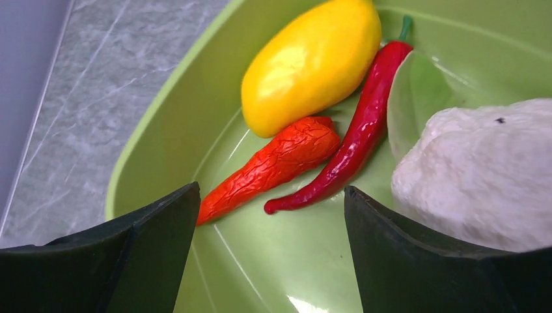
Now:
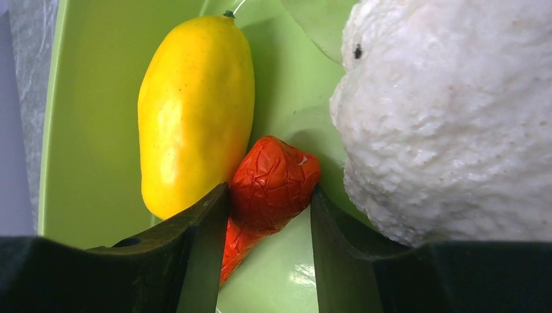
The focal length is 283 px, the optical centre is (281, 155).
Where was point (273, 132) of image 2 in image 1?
[337, 127]
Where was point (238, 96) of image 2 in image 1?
[336, 93]
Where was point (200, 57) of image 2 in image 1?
[331, 59]
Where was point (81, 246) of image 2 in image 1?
[154, 156]
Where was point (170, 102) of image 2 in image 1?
[295, 78]
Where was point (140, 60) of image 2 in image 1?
[267, 38]
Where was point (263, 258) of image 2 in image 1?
[293, 215]
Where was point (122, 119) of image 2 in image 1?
[233, 72]
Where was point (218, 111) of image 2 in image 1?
[321, 98]
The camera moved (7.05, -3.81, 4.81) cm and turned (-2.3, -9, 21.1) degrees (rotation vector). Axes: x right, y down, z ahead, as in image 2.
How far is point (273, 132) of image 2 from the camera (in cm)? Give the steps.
In image 1: (337, 127)
Lens distortion: small
Corrected for the turn = (337, 127) rotated by (2.3, 9, -21.1) degrees = (368, 87)
Disparity in x = 368 - 273 = 95 px
Pixels from centre = 368 - 281 = 87 px
Depth = (focal length * move right - pixels from centre * move ahead) / disparity = (283 * 7.05 - 87 * 4.81) / 95 = (1995.15 - 418.47) / 95 = 1576.68 / 95 = 16.6 cm
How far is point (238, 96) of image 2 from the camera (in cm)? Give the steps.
In image 1: (336, 93)
Lens distortion: small
Corrected for the turn = (336, 93) rotated by (2.3, 9, -21.1) degrees = (354, 54)
Disparity in x = 354 - 238 = 116 px
Pixels from centre = 354 - 281 = 73 px
Depth = (focal length * move right - pixels from centre * move ahead) / disparity = (283 * 7.05 - 73 * 4.81) / 116 = (1995.15 - 351.13) / 116 = 1644.02 / 116 = 14.2 cm
